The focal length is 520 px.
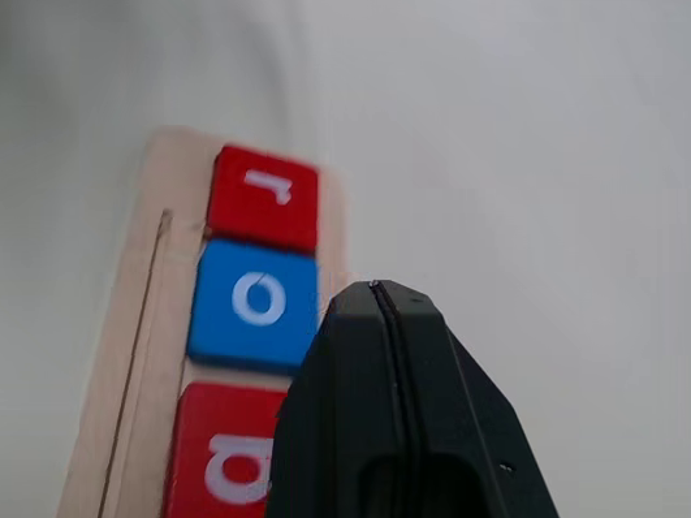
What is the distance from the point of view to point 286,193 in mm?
153

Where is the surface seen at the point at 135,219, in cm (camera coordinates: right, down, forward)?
(-5.6, -1.1, 13.5)

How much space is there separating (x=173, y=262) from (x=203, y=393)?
37mm

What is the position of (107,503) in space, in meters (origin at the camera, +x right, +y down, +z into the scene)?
(-0.047, 0.049, 0.100)

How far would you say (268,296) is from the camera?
0.434ft

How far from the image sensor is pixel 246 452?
0.110m

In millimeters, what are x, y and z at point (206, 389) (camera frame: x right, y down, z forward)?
(-31, 29, 113)

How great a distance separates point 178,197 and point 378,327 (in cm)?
8.9

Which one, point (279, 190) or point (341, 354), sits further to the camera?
point (279, 190)

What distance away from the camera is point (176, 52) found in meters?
0.184

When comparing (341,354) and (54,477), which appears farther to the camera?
(54,477)

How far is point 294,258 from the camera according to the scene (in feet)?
0.466

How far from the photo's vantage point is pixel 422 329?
73 millimetres

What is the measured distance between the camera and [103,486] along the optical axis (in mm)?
102

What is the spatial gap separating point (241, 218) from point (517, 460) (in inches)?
3.94

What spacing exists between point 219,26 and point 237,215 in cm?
10.3

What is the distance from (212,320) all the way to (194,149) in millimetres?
59

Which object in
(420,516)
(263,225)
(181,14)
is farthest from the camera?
(181,14)

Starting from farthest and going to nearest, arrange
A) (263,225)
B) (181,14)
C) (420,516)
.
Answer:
(181,14)
(263,225)
(420,516)

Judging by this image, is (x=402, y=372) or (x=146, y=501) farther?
(x=146, y=501)

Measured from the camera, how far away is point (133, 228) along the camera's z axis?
13.3 cm

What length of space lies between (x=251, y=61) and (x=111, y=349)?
131 millimetres

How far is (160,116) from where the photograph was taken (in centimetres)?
16.7
